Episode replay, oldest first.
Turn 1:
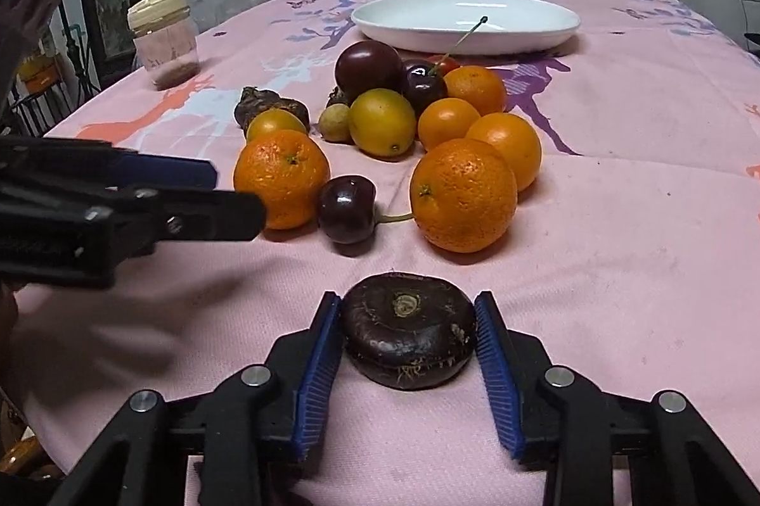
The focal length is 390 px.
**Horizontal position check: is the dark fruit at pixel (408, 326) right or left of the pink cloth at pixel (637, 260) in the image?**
left

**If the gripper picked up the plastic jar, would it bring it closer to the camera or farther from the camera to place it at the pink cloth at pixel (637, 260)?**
closer

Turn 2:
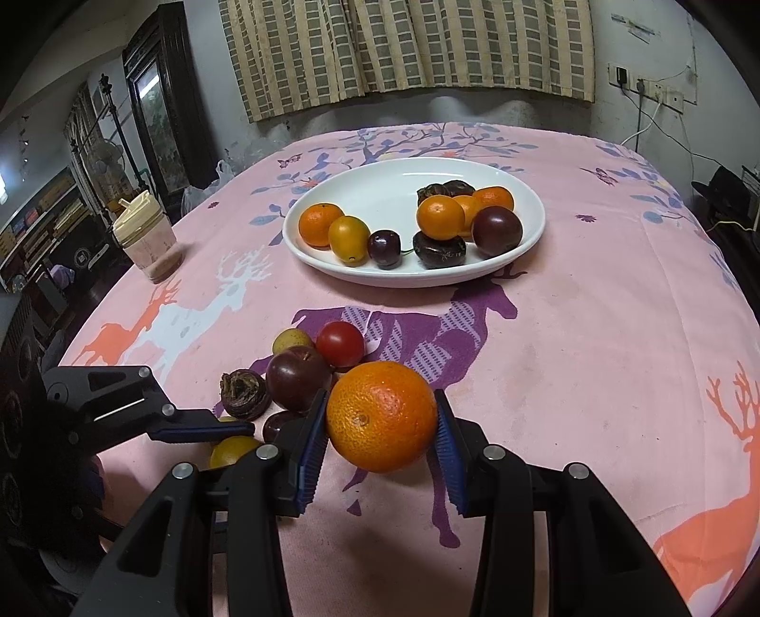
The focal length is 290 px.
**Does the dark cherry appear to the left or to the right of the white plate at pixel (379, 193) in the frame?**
right

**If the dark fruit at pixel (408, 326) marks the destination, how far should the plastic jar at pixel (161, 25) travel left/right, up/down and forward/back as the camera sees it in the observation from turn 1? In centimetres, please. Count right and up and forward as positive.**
(29.0, -24.4, -25.0)

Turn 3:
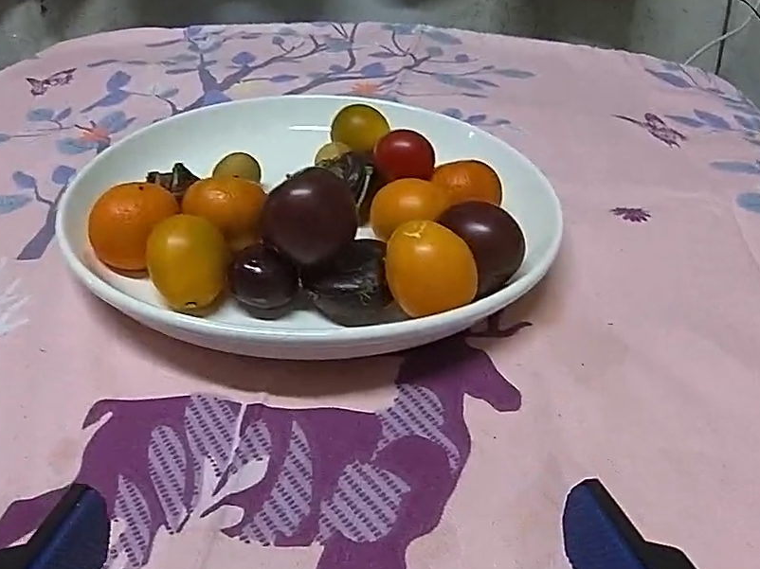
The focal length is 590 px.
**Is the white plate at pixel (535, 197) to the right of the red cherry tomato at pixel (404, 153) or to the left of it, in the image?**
right

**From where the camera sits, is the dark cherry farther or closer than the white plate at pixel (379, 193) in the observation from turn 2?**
closer

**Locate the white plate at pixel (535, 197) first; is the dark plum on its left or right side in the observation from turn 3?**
left

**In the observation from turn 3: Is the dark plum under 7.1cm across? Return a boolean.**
true

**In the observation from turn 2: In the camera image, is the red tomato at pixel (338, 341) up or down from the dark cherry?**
down

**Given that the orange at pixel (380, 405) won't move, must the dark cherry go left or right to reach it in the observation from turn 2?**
left

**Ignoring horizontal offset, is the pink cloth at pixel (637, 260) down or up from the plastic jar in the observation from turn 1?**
down

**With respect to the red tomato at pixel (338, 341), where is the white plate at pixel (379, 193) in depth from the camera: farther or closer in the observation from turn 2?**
farther

